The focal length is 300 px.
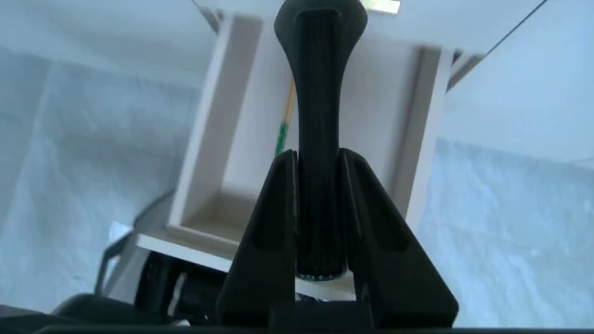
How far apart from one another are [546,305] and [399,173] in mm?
733

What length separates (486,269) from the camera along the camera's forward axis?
881 millimetres

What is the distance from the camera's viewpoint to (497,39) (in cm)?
31.5

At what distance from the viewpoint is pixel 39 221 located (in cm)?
110.2

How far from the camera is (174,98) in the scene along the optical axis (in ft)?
3.318

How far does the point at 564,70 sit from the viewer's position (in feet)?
1.129

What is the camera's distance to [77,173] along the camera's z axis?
1071 millimetres

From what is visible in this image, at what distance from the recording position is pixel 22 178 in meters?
1.091

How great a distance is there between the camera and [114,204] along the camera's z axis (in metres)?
1.052

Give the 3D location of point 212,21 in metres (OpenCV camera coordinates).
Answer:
(-0.115, -0.199, 0.415)

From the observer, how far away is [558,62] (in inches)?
13.06

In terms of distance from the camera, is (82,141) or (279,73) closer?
(279,73)

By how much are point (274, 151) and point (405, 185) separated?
24.1 cm

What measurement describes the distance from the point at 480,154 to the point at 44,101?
1.432 m

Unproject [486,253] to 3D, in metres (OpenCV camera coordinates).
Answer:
(0.551, 0.250, 0.878)

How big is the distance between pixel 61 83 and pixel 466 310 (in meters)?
1.515

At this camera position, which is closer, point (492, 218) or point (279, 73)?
point (279, 73)

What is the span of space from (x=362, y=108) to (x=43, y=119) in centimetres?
113.9

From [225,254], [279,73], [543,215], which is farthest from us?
[543,215]

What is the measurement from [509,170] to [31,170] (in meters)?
1.581

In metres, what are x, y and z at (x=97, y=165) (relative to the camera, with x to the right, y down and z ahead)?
(-0.691, -0.006, 1.056)

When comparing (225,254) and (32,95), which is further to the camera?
(32,95)

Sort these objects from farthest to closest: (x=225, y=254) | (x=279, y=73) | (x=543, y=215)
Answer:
1. (x=543, y=215)
2. (x=279, y=73)
3. (x=225, y=254)
